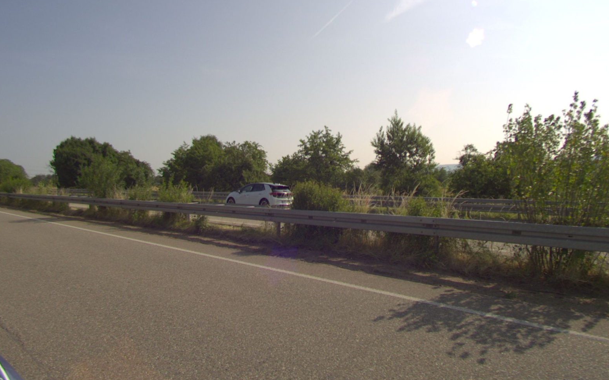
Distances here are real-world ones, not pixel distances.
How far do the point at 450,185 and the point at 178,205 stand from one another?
77.9ft

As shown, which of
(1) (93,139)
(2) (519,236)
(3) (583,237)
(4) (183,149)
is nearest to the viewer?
(3) (583,237)

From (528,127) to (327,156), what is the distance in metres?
32.2

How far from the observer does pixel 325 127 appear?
3945 centimetres

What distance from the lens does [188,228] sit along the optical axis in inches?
442

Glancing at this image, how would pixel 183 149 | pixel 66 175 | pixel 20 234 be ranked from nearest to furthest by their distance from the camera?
pixel 20 234 → pixel 183 149 → pixel 66 175

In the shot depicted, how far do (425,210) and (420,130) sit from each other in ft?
110

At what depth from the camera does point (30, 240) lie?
1012 centimetres

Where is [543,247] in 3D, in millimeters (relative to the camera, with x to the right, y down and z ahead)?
(3503, 821, 5701)

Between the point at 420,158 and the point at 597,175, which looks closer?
the point at 597,175

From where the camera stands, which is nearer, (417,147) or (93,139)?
(417,147)

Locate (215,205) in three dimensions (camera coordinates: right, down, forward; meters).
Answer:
(-2.59, 0.44, 11.34)

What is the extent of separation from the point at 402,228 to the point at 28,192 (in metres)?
28.1

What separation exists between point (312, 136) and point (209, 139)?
2160 cm

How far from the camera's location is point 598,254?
5.22 metres

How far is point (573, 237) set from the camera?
16.9 ft

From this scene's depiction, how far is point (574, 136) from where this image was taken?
5.66 meters

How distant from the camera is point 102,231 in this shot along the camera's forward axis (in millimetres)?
11527

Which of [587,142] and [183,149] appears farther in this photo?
[183,149]

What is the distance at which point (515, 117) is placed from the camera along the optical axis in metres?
5.80

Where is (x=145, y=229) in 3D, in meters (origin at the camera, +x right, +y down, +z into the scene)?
(-5.11, 1.22, 12.63)

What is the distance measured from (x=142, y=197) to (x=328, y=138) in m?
27.1

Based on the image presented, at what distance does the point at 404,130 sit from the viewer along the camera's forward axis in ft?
138
